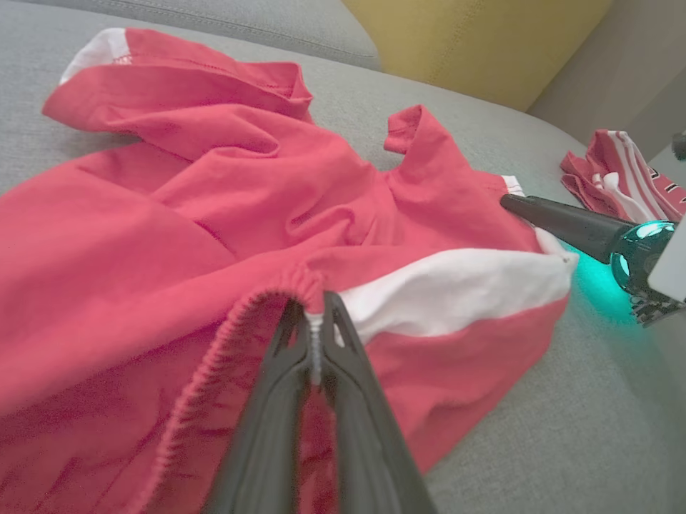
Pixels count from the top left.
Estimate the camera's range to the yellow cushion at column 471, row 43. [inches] 22.7 in
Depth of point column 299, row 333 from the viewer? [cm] 8.4 cm
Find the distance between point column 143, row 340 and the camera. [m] 0.090 m
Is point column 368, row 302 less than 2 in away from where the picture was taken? no
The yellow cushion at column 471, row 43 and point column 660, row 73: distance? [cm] 32.2 cm
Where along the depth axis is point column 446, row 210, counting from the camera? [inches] 7.9 in
